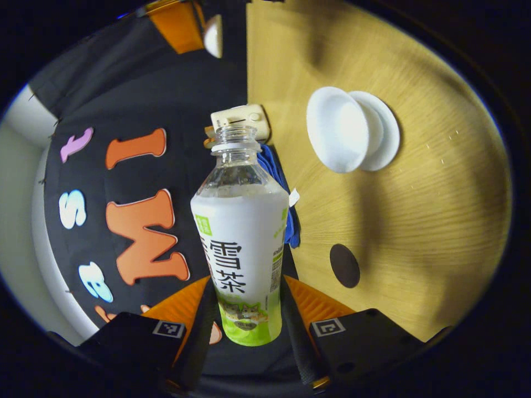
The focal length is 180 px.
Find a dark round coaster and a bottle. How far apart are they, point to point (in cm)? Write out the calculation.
Dark round coaster: at (343, 261), depth ≈ 24.1 cm
Bottle: at (239, 200), depth ≈ 8.0 cm
Gap across the image ≈ 19.6 cm
Depth gap = 24.1 - 8.0 = 16.1 cm
Distance = sqrt(gap across the image^2 + depth gap^2) = sqrt(19.6^2 + 16.1^2) = 25.4 cm
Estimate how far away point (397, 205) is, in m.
0.121
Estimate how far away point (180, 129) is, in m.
0.569
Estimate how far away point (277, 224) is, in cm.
8.9
